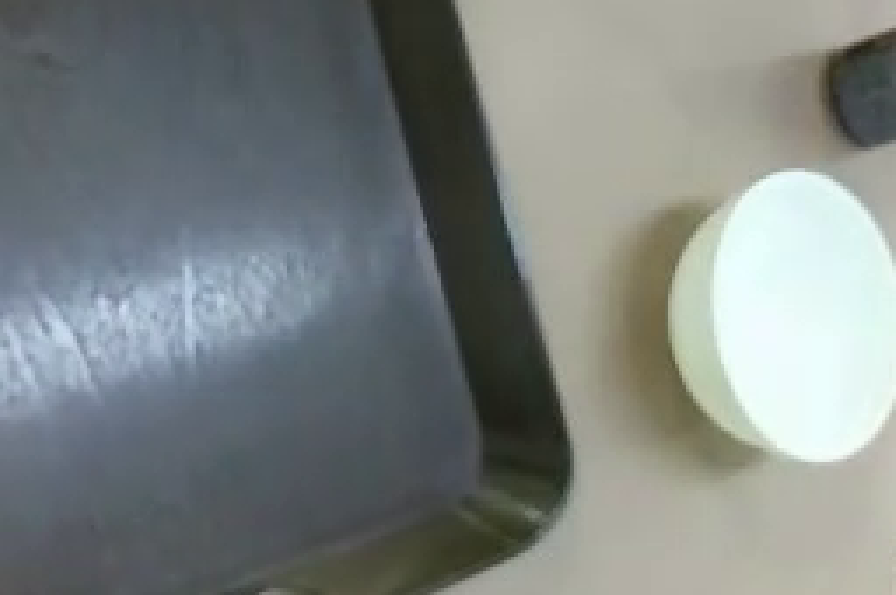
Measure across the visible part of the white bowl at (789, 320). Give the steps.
Physical size ~ 11.2 cm
Opposite edges: (787, 173), (787, 453)
Apparent size = 453 - 173 = 280 px
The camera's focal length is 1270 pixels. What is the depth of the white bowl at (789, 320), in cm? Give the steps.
Distance from the camera = focal length * physical size / apparent size = 1270 * 11.2 / 280 = 50.8 cm
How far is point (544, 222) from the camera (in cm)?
48.6
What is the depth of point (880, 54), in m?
0.564
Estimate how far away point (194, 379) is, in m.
0.388
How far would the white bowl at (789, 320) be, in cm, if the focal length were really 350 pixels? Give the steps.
Distance from the camera = focal length * physical size / apparent size = 350 * 11.2 / 280 = 14.0 cm
